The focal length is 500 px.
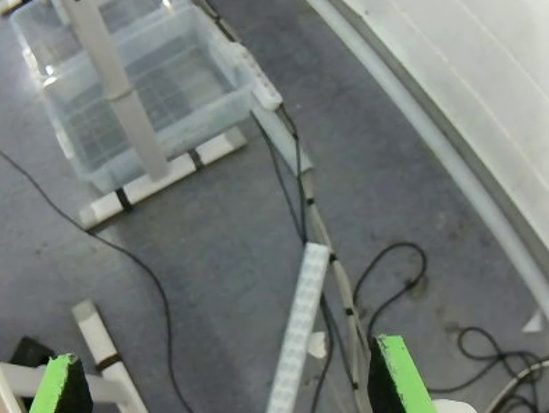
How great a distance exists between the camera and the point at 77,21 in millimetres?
744

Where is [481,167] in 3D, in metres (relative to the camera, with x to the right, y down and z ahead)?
(0.561, -0.109, 1.295)

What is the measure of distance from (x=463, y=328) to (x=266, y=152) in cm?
70.6

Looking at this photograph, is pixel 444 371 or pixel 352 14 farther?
pixel 352 14

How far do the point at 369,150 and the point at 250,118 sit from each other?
1.133ft

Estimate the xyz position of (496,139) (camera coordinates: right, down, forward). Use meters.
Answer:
(0.565, -0.172, 1.198)

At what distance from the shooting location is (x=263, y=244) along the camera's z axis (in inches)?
51.01

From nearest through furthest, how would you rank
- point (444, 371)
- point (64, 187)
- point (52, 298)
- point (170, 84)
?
point (444, 371) → point (52, 298) → point (64, 187) → point (170, 84)

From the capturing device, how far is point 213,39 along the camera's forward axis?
139.3 centimetres

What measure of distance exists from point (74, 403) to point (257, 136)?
4.318 ft

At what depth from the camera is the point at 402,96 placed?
4.685ft

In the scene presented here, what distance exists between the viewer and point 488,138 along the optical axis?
122.0 centimetres

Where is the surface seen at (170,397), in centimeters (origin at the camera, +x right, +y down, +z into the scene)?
(-25.2, 46.3, 115.6)

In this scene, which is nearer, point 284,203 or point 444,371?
point 444,371

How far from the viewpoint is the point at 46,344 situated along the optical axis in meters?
1.20

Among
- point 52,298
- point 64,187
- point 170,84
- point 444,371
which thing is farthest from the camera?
point 170,84

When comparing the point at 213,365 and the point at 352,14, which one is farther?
the point at 352,14

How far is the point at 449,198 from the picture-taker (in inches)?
52.33

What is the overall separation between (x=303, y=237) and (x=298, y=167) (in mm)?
194

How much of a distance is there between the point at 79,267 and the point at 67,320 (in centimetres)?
14.7

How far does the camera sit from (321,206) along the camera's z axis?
52.19 inches

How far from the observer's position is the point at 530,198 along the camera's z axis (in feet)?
3.84

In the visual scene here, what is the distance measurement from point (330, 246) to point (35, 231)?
81.8cm
